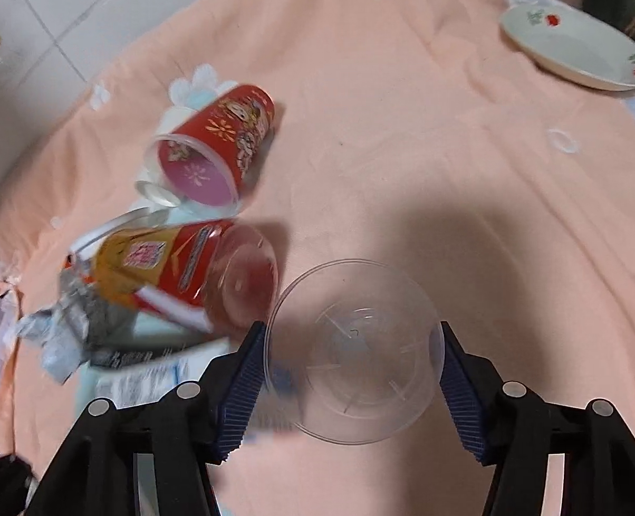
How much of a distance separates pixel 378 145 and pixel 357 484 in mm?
233

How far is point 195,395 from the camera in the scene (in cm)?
7.5

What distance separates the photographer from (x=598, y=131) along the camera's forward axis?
170 millimetres

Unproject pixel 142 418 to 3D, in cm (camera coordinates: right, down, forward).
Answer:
(-4.7, 4.2, 6.8)

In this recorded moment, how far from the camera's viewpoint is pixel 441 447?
0.439ft

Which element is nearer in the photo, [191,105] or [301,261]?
[301,261]

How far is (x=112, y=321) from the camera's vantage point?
23.1 centimetres

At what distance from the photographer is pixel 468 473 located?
12.2 cm

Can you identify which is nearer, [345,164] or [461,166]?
[461,166]

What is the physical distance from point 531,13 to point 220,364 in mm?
455

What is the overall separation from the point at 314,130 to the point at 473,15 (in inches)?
8.79

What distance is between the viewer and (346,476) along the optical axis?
5.66 inches

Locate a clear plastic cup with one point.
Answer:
(355, 351)

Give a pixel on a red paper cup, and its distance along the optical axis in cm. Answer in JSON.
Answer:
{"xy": [215, 145], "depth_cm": 21.9}

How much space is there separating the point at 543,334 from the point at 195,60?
42.5 cm

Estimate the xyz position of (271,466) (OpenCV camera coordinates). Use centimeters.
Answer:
(-2.9, 12.1, 15.9)

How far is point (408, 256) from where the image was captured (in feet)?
0.62

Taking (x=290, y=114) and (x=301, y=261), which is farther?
(x=290, y=114)

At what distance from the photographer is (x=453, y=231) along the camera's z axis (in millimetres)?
185
